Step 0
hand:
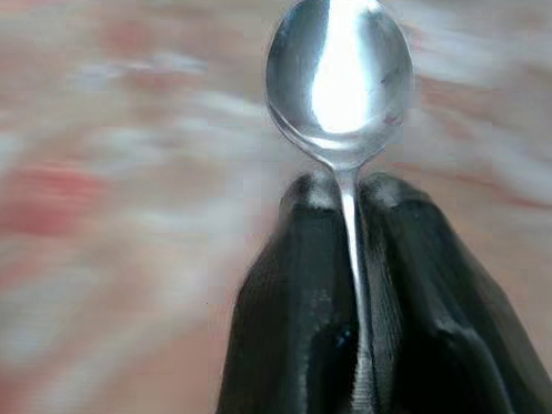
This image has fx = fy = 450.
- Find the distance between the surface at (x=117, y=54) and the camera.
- 274 millimeters.
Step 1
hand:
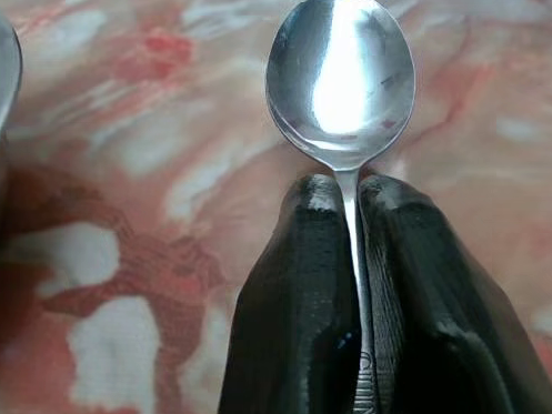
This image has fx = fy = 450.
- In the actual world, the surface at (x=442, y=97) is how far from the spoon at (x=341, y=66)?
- 52 millimeters.
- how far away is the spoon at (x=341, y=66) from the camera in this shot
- 128 millimeters.
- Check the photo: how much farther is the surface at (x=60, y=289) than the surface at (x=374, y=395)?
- 43 millimeters.
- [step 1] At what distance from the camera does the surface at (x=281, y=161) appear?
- 142 millimeters.
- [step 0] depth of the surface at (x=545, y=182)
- 189 millimeters.
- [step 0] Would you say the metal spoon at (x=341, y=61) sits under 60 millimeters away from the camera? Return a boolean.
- False
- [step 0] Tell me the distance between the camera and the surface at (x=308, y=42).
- 118 millimeters.
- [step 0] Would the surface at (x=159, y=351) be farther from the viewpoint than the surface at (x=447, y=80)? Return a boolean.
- False
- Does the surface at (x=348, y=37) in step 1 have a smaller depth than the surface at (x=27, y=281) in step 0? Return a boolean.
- True
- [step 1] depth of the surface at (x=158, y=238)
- 129 millimeters.
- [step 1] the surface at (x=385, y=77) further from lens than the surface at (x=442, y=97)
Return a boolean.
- False
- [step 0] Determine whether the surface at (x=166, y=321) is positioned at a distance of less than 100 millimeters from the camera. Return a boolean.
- False
